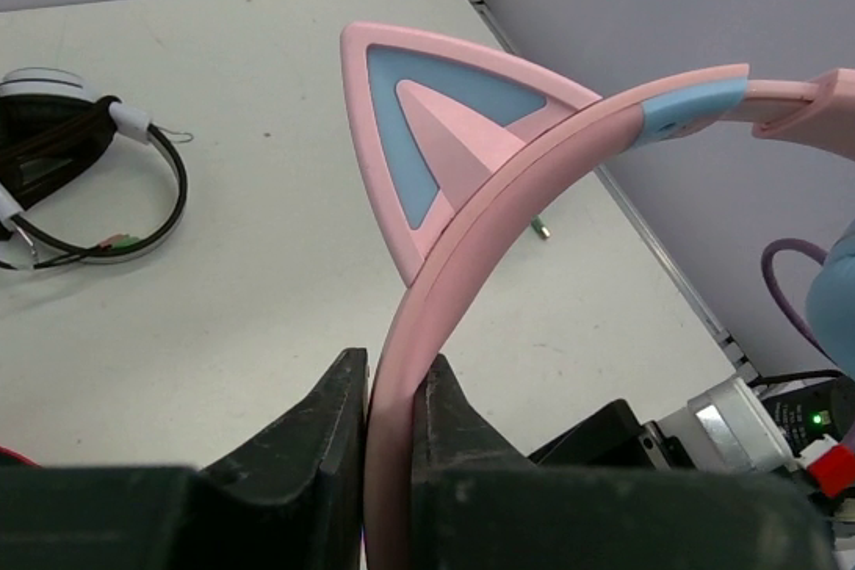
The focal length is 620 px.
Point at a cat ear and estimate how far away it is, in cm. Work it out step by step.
Location: (442, 108)
Edges: (345, 28), (489, 176)
Size in pixels = √((489 − 345)² + (176 − 28)²) = 206 px
True size ≈ 4.0 cm
Distance from the camera = focal length × true size ÷ size in pixels = 620 × 4.0 ÷ 206 = 12.0 cm
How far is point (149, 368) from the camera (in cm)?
52.1
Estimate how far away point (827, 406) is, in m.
0.33
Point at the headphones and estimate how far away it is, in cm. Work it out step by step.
Location: (11, 140)
Edges: (30, 268), (75, 74)
Size in pixels = √((75 − 30)² + (268 − 74)²) = 199 px
True size ≈ 17.0 cm
Distance from the camera = focal length × true size ÷ size in pixels = 620 × 17.0 ÷ 199 = 53.0 cm
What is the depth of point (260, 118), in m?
0.68
